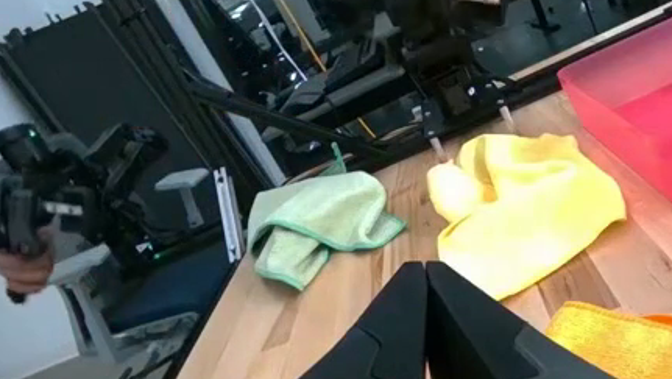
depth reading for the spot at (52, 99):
1536 mm
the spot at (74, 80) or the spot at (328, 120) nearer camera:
the spot at (328, 120)
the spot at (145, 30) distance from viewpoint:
733 mm
